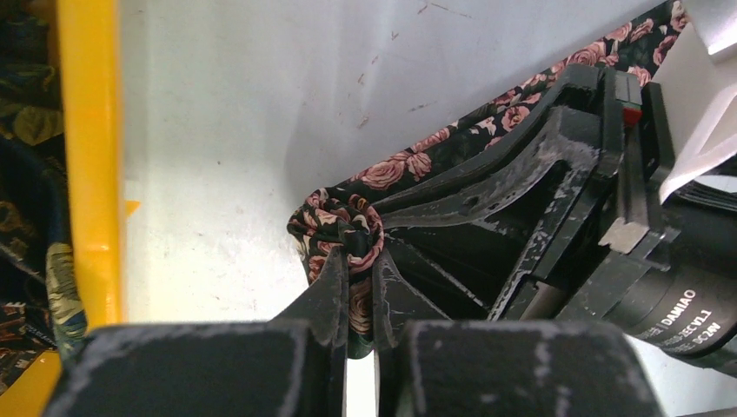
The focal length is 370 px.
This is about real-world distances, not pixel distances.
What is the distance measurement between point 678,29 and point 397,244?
229 millimetres

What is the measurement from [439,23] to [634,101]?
0.363 feet

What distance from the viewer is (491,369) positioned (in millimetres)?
32

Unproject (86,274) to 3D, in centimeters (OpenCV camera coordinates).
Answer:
(-8.7, 2.0, 11.3)

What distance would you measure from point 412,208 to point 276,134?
0.076 m

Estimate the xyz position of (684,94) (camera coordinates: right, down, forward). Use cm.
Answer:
(8.3, -3.0, 9.8)

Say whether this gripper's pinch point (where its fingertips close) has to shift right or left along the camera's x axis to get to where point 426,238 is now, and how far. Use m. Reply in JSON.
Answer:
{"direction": "right", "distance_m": 0.025}

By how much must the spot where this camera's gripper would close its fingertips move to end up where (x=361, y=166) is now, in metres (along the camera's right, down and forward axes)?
(-0.003, -0.040, 0.049)

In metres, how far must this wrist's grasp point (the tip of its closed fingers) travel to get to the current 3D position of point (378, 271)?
0.039

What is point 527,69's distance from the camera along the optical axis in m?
0.213

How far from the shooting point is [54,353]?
17.2cm

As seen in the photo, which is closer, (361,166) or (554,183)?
(554,183)

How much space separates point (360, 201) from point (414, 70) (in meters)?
0.081

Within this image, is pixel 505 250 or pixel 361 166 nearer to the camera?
pixel 505 250

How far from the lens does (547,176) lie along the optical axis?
10.4cm

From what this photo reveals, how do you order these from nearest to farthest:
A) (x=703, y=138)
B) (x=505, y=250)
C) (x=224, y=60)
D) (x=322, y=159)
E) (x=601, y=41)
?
1. (x=703, y=138)
2. (x=505, y=250)
3. (x=224, y=60)
4. (x=322, y=159)
5. (x=601, y=41)

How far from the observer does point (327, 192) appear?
0.183m

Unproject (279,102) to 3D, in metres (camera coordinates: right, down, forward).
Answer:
(-0.043, -0.050, 0.176)

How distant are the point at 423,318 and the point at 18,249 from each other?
0.111 meters

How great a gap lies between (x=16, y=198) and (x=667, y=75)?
0.193 m

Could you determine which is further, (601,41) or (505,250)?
(601,41)

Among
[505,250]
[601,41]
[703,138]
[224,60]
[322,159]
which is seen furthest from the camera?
[601,41]

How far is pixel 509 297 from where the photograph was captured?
12.9 cm

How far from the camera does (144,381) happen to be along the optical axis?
0.031 metres

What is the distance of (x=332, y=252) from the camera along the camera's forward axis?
12.9 cm

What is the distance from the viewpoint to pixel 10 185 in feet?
0.339

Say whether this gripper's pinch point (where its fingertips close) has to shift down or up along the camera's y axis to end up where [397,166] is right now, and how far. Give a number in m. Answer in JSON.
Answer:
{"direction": "up", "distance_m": 0.040}
